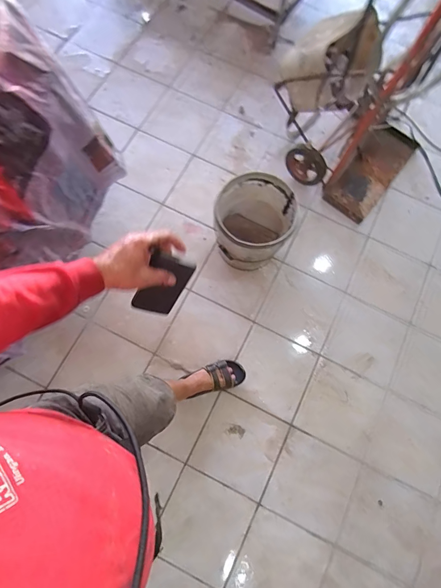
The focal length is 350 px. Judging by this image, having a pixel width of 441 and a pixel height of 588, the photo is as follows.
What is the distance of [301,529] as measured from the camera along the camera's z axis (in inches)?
48.58

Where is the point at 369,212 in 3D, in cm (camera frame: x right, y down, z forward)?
(68.0, -37.4, 161.2)

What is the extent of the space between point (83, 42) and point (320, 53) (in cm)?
121.9

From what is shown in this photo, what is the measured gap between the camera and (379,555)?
1.22m

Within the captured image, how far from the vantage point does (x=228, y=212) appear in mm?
1397

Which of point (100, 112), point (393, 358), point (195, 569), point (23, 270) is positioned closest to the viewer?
point (23, 270)

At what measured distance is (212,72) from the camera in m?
1.76

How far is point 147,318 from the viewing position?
1436 millimetres

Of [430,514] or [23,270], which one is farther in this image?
[430,514]

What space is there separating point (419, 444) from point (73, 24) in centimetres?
243.8

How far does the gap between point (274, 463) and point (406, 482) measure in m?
0.49

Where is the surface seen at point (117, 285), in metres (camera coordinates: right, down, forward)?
(-0.149, -0.013, 0.507)

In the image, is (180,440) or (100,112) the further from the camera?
(100,112)

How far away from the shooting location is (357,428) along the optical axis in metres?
1.34

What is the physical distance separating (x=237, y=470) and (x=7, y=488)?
1176 mm

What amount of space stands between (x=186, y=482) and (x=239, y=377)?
41.4 cm

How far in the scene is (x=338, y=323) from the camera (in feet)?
4.74

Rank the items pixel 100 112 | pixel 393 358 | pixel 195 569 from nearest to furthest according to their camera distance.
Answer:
1. pixel 195 569
2. pixel 393 358
3. pixel 100 112

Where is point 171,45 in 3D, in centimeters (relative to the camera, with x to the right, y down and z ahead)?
(-25.1, -126.8, 179.7)

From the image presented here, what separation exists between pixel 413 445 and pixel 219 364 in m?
0.79

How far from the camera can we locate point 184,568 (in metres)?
1.20

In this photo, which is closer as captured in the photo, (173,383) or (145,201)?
(173,383)

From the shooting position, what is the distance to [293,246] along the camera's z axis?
61.05 inches
